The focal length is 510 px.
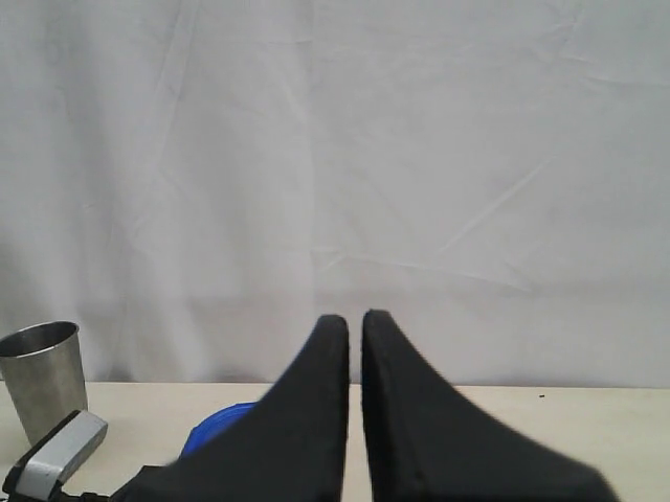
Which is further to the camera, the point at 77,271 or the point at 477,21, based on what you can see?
the point at 77,271

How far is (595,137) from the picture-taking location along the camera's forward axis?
0.594m

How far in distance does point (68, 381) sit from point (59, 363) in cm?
2.7

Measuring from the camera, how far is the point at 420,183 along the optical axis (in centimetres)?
63.8

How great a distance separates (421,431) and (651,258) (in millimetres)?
657

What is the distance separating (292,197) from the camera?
66.6 cm

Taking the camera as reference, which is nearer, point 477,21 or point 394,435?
point 394,435

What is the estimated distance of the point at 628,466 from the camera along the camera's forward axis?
51.4 centimetres

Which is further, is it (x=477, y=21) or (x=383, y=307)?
(x=383, y=307)

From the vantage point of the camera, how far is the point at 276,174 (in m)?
0.660

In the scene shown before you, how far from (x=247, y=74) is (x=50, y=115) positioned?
0.271m

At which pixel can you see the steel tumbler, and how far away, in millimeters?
(42, 372), 566 millimeters

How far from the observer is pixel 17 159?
0.703 metres

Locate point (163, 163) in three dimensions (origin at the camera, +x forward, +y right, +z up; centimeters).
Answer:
(67.6, -22.2, 8.9)

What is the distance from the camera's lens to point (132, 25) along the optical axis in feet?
2.079

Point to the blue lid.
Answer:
(214, 429)

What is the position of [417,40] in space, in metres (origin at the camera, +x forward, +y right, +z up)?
(0.594, 0.095, 0.219)

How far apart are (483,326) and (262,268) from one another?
300 mm

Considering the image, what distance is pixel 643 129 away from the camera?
22.98 inches
